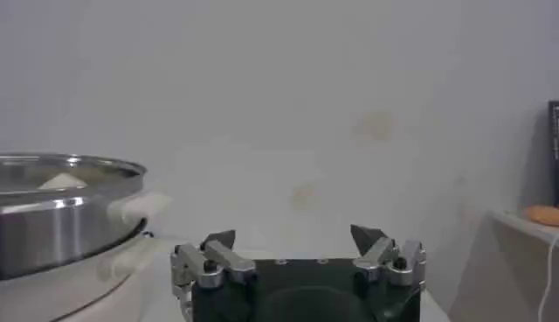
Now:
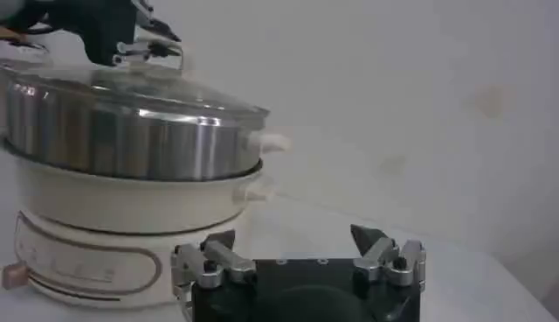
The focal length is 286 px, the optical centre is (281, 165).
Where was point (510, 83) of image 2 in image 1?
[389, 110]
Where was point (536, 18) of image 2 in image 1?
[397, 55]
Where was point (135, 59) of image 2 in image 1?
out of view
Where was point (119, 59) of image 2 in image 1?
out of view
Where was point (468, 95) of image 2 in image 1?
[357, 124]
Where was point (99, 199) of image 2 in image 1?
out of view
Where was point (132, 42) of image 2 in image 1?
out of view
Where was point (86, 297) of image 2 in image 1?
out of view
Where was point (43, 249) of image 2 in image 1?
out of view
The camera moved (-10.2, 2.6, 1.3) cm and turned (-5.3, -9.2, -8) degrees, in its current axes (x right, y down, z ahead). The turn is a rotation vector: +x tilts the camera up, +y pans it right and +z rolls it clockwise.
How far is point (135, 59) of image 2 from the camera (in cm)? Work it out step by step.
Match in image 1: out of view, so can't triangulate
Depth by eye ≈ 30.2 cm
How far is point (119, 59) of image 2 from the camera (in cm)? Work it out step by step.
Match in image 1: out of view, so can't triangulate
Depth by eye ≈ 28.7 cm
